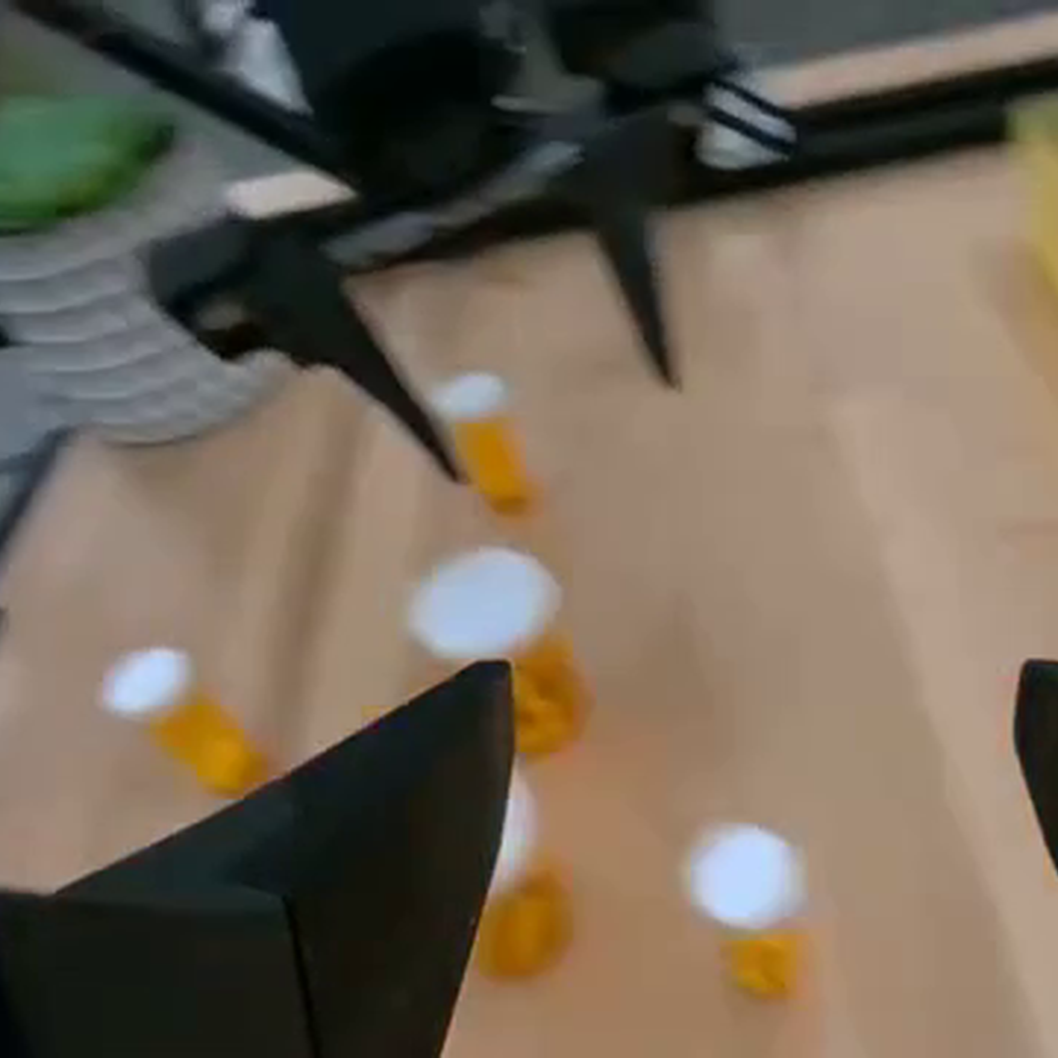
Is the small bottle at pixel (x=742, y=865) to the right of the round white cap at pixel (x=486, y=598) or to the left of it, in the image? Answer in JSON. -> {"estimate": "right"}
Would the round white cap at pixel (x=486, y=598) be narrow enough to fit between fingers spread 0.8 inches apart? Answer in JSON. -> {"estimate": false}
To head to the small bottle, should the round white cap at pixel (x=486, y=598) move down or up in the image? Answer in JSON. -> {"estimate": "down"}
